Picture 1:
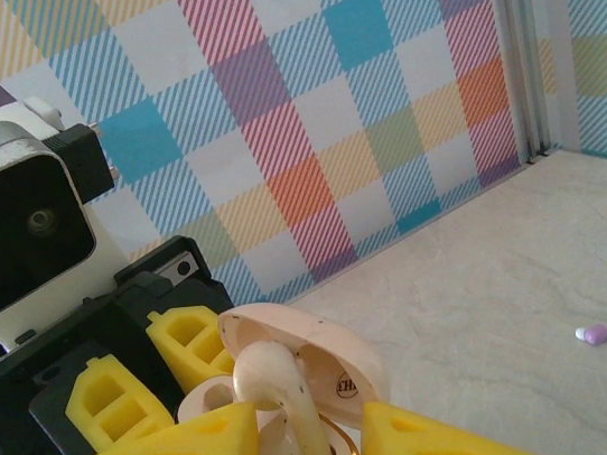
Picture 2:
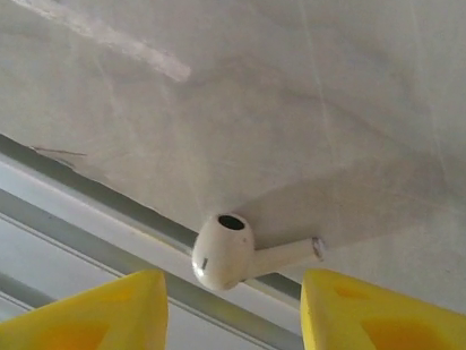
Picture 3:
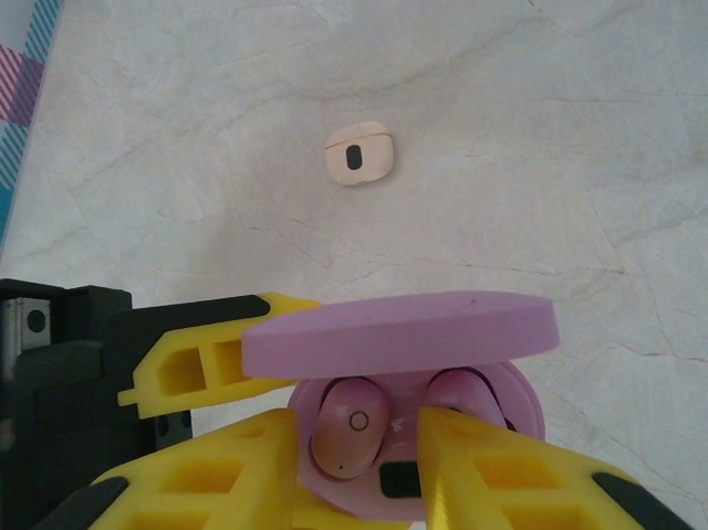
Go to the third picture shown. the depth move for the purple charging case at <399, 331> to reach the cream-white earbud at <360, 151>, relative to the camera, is farther
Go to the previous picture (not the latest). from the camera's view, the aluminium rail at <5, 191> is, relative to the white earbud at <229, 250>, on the left.
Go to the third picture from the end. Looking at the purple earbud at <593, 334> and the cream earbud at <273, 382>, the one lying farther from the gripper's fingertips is the purple earbud.
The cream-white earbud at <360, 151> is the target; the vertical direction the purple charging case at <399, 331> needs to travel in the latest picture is up.
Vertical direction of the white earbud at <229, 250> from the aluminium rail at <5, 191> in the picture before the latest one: down
